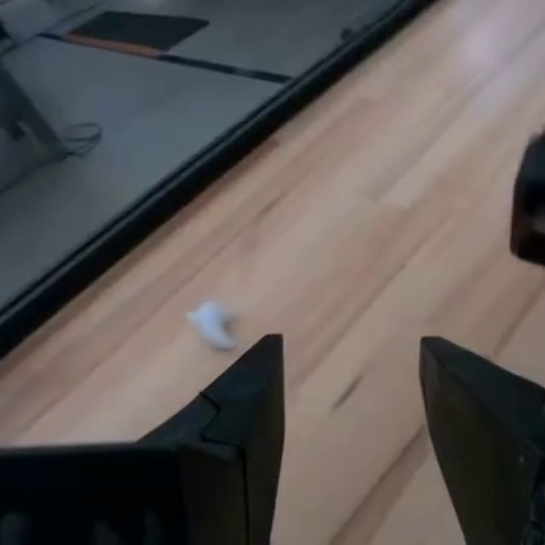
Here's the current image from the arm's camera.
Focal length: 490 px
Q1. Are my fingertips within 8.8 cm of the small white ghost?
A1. No.

